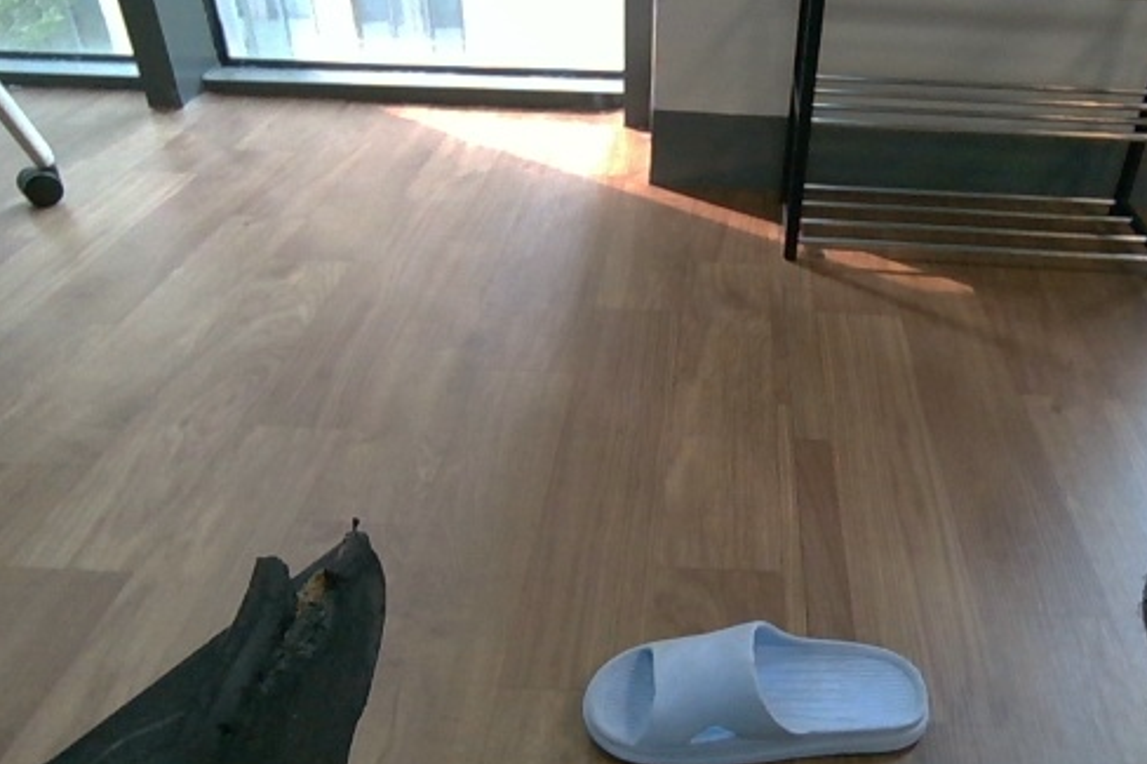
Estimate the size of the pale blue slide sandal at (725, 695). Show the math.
Real span: about 24.2 cm
Opposite edges: (583, 709), (922, 677)
Span in the image = sqrt((922 - 583)^2 + (709 - 677)^2) = 341 px
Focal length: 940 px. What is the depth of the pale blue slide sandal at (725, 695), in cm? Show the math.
Distance from the camera = focal length * real span / span in the image = 940 * 24.2 / 341 = 66.7 cm
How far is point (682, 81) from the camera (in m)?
1.323
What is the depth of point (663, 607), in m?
0.741
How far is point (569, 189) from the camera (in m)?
1.427
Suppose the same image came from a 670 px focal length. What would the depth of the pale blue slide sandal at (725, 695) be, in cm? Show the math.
Distance from the camera = focal length * real span / span in the image = 670 * 24.2 / 341 = 47.5 cm
